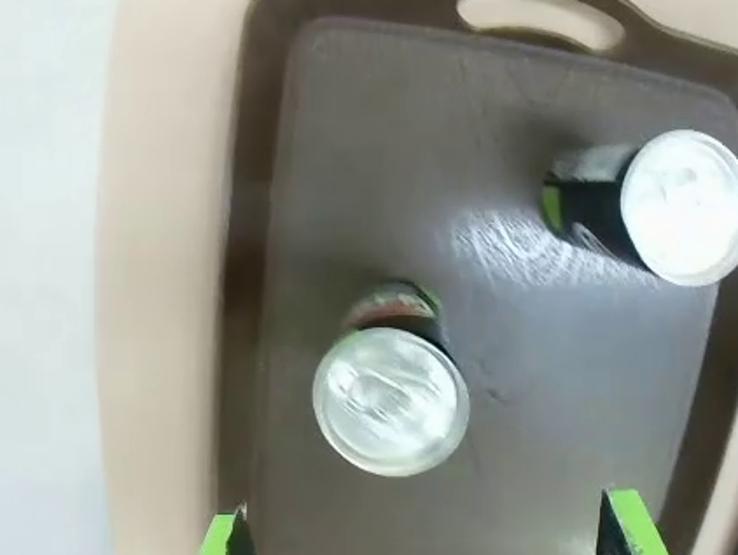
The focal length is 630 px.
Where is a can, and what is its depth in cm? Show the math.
Pixel: (389, 384)
Opposite edges: (313, 407), (454, 360)
Apparent size = √((454 − 313)² + (407 − 360)²) = 149 px
Real size ≈ 5.1 cm
Depth = focal length × real size / apparent size = 630 × 5.1 / 149 = 21.6 cm
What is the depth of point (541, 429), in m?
0.349
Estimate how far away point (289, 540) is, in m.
0.365
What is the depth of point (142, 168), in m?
0.309
